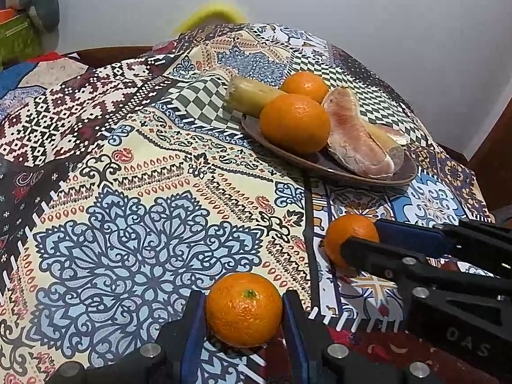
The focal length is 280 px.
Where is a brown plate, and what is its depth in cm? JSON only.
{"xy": [323, 157], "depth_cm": 24.9}
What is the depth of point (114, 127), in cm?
19.0
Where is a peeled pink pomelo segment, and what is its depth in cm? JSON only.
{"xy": [350, 143], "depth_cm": 23.2}
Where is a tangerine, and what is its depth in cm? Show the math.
Pixel: (243, 304)
Edges: (205, 310), (281, 310)
Apparent span = 281 - 205 = 76 px
Real span ~ 3.1 cm
Distance from the camera = focal length * real span / apparent span = 280 * 3.1 / 76 = 11.4 cm
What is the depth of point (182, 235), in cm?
16.0
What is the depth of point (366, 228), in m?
0.163
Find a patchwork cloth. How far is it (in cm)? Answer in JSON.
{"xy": [111, 193], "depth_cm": 15.8}
